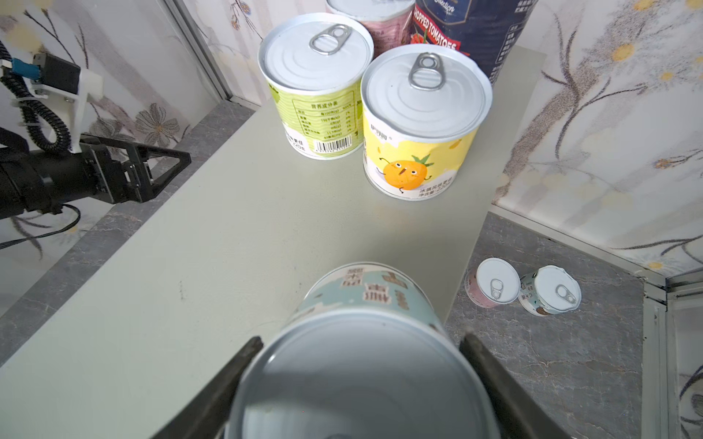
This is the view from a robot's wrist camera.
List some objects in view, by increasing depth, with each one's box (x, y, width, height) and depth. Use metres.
yellow can: [361, 45, 131, 155], 0.141 m
dark blue can: [411, 0, 126, 84], 0.143 m
green can: [258, 13, 116, 147], 0.158 m
pink can: [465, 258, 55, 50], 0.440 m

